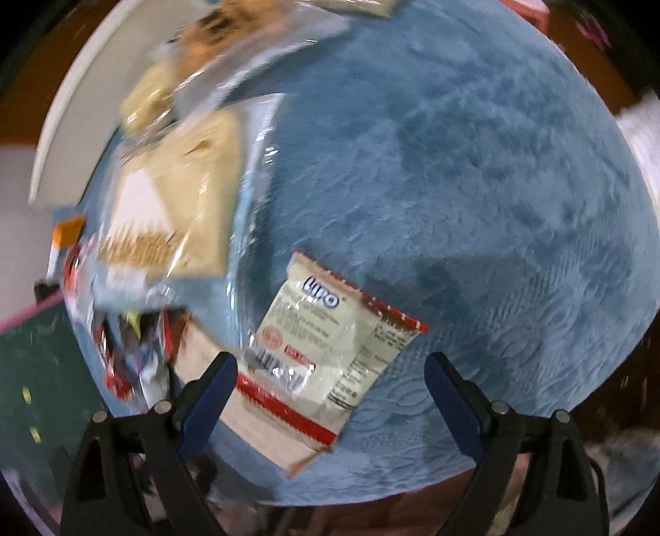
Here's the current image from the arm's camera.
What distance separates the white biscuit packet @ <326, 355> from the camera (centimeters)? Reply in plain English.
Looking through the camera, the white biscuit packet @ <326, 355> is about 11.7 cm away.
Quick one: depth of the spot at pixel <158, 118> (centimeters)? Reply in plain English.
Seen from the camera, the spot at pixel <158, 118> lies at a depth of 11.3 cm.
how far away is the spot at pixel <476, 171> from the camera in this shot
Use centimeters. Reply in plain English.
Relative to the camera, the spot at pixel <476, 171> sits at a depth of 9.0 cm.
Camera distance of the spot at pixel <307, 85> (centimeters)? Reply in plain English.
The distance from the camera to the spot at pixel <307, 85> is 10.3 cm.
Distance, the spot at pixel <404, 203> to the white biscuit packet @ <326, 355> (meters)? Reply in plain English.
In the real scene, the spot at pixel <404, 203> and the white biscuit packet @ <326, 355> are separated by 0.078 m, point to point.
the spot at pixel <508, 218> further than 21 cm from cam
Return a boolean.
False
